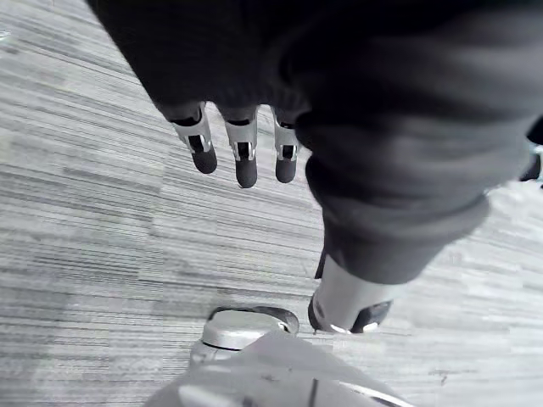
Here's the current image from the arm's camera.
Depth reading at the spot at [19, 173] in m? roughly 0.498 meters
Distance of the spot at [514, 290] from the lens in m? roughly 0.953 meters
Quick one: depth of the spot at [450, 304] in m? roughly 0.831 meters
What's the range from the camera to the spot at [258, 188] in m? roughly 0.647 meters
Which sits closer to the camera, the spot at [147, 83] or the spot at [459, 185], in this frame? the spot at [459, 185]
